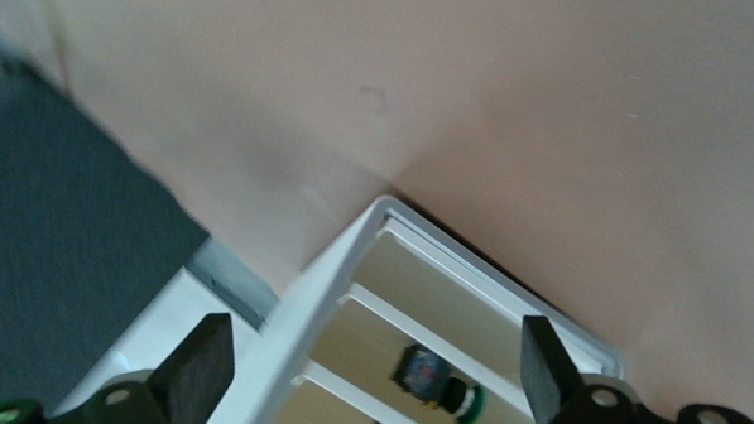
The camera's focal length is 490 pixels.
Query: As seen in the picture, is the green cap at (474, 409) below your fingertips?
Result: Yes.
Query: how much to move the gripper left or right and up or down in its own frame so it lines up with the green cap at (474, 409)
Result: Go 6.7 cm to the right and 17.6 cm down.
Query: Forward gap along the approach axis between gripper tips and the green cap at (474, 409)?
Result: That'd be 23.9 cm.
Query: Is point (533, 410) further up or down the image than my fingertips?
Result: Point (533, 410) is further down in the image.
